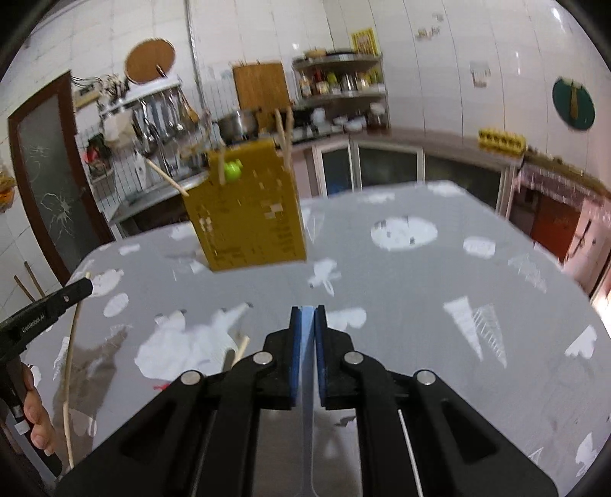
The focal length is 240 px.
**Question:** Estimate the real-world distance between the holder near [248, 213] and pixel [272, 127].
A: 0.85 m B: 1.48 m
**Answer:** B: 1.48 m

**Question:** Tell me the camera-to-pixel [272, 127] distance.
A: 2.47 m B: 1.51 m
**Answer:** B: 1.51 m

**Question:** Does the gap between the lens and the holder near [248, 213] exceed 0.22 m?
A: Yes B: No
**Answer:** A: Yes

